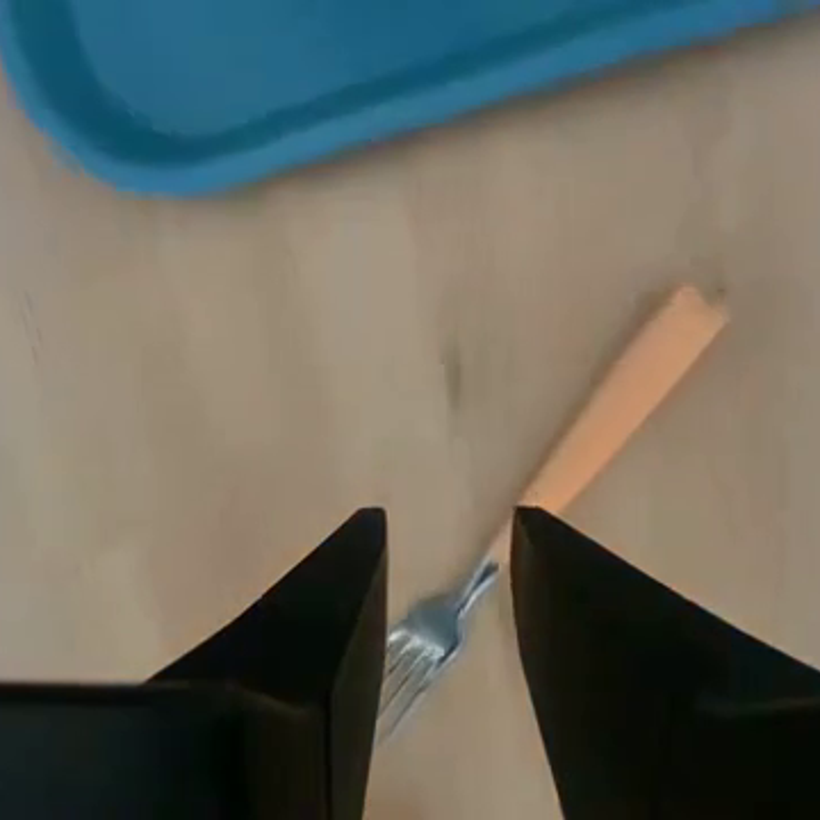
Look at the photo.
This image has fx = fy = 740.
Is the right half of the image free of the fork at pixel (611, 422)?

No.

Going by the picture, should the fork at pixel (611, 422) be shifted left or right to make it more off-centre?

Right.

